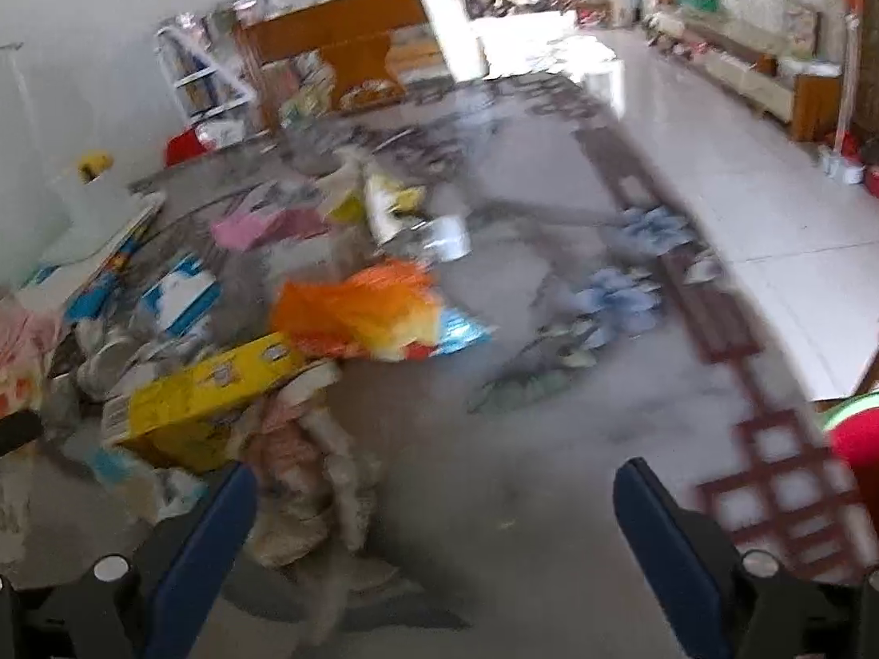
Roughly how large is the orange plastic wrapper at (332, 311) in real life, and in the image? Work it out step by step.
True size ≈ 9.7 cm
Opposite edges: (272, 311), (441, 311)
Size in pixels = 441 − 272 = 169 px
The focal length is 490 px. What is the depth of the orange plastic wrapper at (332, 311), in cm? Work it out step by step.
Depth = focal length × true size / size in pixels = 490 × 9.7 / 169 = 28.1 cm
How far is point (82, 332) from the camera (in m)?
0.354
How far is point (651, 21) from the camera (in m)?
3.078
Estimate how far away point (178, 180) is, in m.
0.728
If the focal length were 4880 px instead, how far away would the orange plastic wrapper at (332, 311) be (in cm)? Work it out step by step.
Depth = focal length × true size / size in pixels = 4880 × 9.7 / 169 = 280.1 cm
